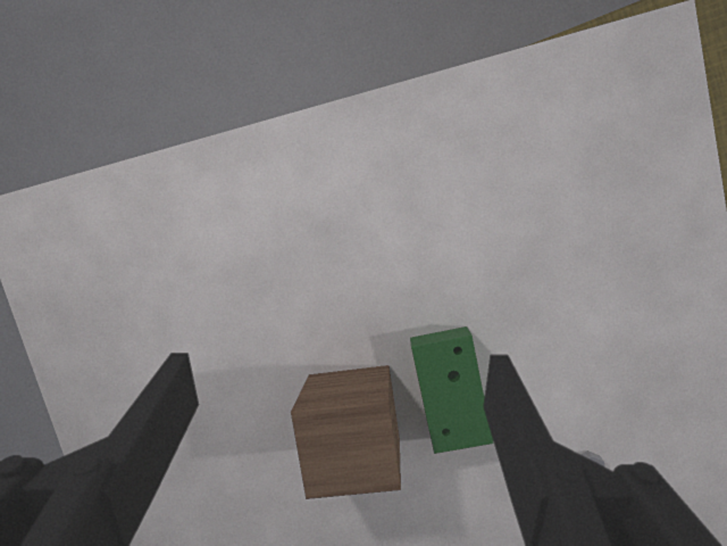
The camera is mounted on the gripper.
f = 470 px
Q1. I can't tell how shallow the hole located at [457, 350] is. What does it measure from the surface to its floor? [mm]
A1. 8

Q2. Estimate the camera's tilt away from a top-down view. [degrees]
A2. 9

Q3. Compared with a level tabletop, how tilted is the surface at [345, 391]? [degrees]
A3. 90

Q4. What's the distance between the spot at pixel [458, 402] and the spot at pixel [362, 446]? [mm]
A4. 74

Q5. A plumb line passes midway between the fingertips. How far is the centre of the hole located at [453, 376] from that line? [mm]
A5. 85

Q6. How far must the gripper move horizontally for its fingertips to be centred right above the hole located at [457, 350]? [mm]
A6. 74

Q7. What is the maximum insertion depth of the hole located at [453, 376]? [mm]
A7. 6

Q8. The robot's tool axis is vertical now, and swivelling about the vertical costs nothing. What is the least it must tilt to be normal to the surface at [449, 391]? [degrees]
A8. 0

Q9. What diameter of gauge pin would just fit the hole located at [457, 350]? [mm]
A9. 6

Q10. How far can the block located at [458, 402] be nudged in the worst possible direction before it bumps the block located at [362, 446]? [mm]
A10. 18

